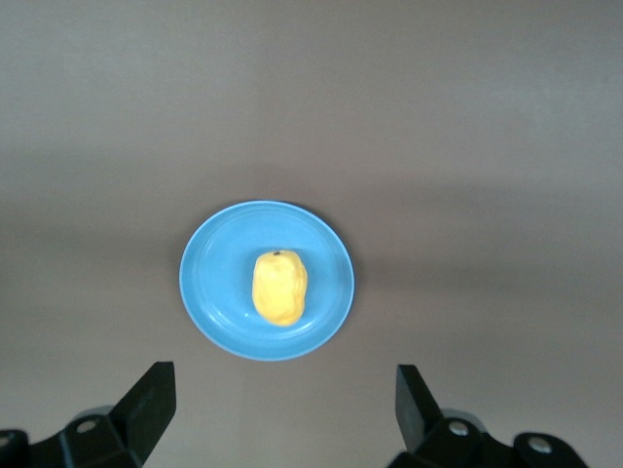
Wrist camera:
jaw alignment to the plate seen at (x=224, y=249) ... 89 mm to the left, 13 mm up.
fingers to the plate seen at (x=224, y=249) forward along the gripper's pointing direction ... 272 mm.
